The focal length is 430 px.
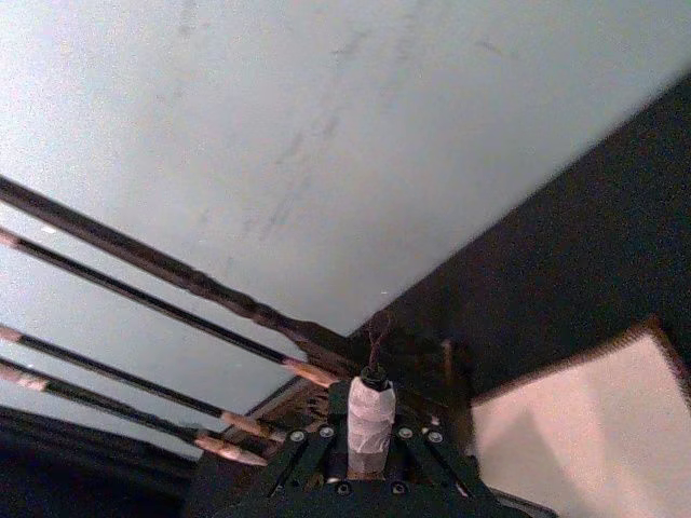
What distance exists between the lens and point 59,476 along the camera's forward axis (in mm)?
905

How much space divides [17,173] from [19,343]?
20.5cm

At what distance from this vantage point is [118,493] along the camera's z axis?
939 mm

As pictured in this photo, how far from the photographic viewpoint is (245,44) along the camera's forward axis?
29.2 cm

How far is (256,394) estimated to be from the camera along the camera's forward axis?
71.8 centimetres

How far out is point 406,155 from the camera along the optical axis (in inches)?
13.50

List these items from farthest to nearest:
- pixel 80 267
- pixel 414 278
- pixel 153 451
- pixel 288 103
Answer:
pixel 153 451
pixel 414 278
pixel 288 103
pixel 80 267

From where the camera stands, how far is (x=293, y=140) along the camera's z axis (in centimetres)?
34.5

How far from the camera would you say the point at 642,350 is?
210 mm

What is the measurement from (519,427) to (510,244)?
14.4cm

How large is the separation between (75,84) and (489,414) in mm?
393

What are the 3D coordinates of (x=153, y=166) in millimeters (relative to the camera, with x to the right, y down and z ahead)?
(-171, -84, 382)

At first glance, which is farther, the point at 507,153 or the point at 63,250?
the point at 63,250

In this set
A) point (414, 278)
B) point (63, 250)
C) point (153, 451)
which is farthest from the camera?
point (153, 451)

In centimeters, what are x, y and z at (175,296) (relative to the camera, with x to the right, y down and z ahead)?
(-21.2, 4.6, 53.7)

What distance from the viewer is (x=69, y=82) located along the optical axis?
329 millimetres

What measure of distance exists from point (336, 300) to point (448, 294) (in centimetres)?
15.3

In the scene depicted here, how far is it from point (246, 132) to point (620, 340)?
0.294m

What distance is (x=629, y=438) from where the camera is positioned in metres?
0.199

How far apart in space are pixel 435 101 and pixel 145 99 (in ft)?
0.739

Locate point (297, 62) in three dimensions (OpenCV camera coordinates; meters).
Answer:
(-0.032, -0.139, 0.297)

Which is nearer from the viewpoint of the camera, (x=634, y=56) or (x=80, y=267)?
(x=80, y=267)
